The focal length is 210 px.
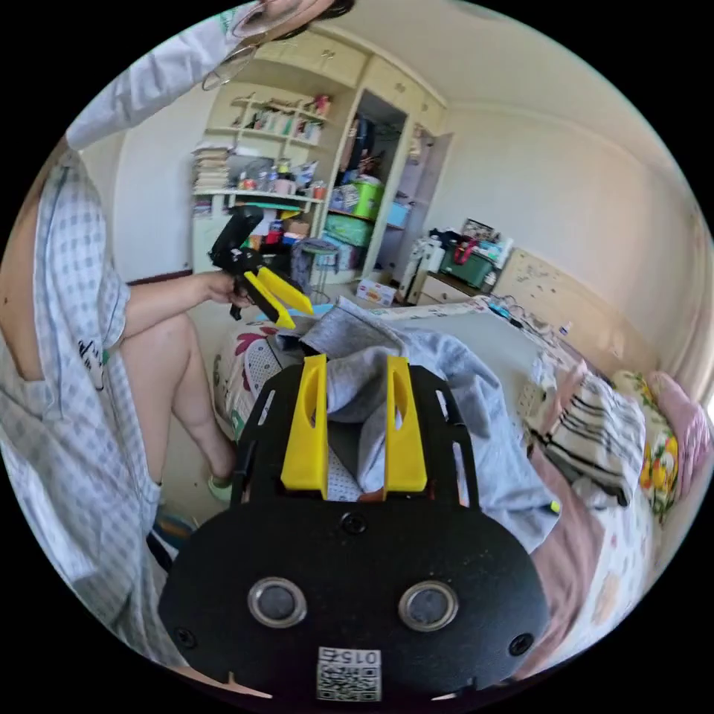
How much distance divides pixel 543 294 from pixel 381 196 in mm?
2615

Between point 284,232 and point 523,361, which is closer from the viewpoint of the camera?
point 523,361

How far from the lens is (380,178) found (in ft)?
7.989

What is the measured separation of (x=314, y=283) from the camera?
8.998 ft

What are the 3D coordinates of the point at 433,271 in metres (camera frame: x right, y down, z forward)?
(0.998, -1.242, 2.625)

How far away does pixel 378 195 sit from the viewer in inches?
99.47

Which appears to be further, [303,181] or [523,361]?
[303,181]

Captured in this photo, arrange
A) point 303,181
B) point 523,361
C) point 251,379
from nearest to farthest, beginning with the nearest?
point 251,379
point 523,361
point 303,181

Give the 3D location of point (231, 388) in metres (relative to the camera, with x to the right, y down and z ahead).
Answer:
(-0.353, 0.074, 0.508)

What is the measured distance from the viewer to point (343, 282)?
3.185 metres

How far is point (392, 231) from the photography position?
10.858 ft

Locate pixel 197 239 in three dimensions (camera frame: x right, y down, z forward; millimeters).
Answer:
(-1757, -1308, 1616)

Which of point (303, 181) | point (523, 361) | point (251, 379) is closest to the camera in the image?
point (251, 379)

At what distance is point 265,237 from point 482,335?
2848 mm

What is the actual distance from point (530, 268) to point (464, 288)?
1000 millimetres

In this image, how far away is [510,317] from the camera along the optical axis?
1.830 meters

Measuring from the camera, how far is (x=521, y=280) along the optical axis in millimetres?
2115

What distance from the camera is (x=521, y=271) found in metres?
2.092

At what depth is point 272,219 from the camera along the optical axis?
7.456ft

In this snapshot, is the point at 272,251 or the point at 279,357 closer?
the point at 279,357

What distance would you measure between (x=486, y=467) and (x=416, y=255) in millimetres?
2831

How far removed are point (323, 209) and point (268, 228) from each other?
2.539 ft

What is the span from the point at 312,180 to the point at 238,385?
3056 mm
